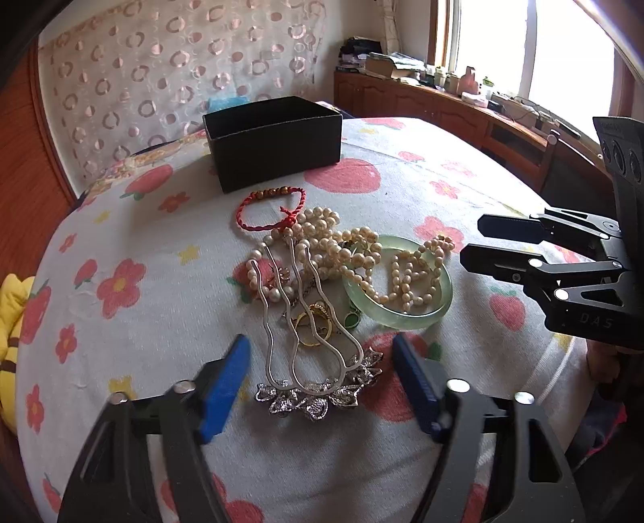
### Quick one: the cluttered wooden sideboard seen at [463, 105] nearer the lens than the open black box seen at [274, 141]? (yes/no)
No.

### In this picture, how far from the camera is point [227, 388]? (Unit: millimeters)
Along the camera's viewing axis, point [227, 388] is 83 millimeters out.

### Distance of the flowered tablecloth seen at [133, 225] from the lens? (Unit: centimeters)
The flowered tablecloth seen at [133, 225] appears at a camera distance of 19.2 centimeters.

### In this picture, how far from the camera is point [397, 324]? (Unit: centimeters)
The range from the camera to point [397, 324] is 12.4 centimeters.

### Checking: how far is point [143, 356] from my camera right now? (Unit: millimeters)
Looking through the camera, point [143, 356] is about 115 millimeters away.

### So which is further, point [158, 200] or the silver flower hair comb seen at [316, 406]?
Given point [158, 200] and the silver flower hair comb seen at [316, 406], the farther one from the lens is point [158, 200].

